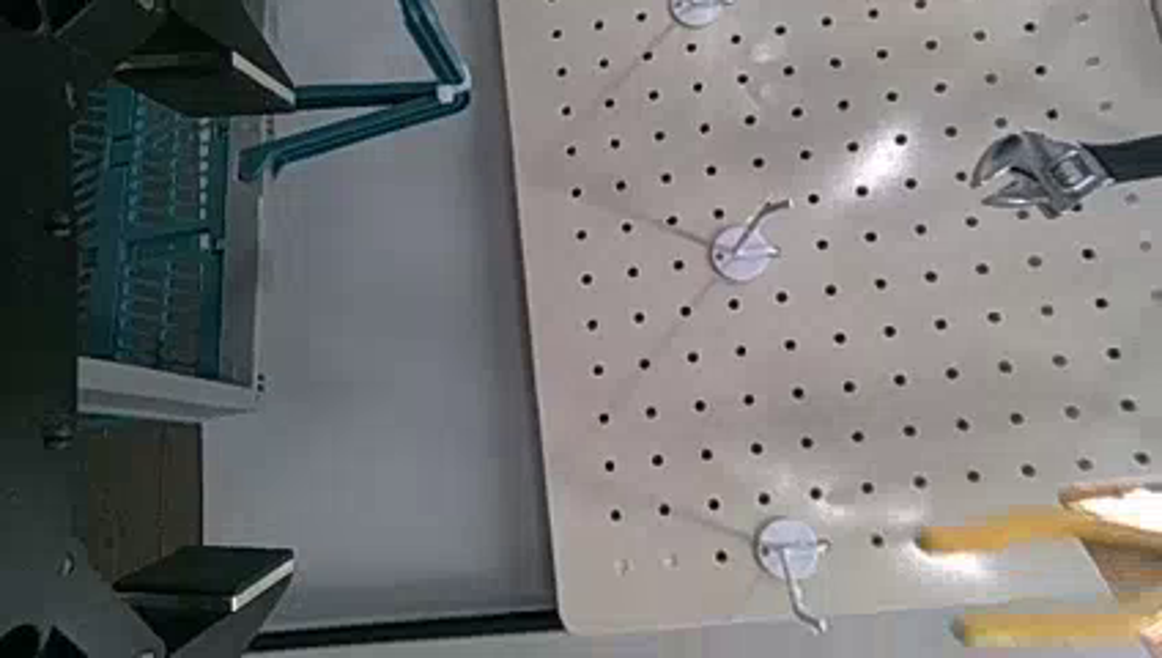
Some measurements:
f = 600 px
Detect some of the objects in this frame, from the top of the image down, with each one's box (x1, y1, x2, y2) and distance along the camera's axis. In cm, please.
beige pegboard: [502, 0, 1162, 633], 36.0 cm
teal metal bracket: [238, 0, 471, 181], 29.5 cm
teal wire basket: [71, 85, 227, 378], 30.7 cm
white pegboard hook: [710, 200, 792, 282], 36.0 cm
white pegboard hook: [756, 518, 830, 633], 33.5 cm

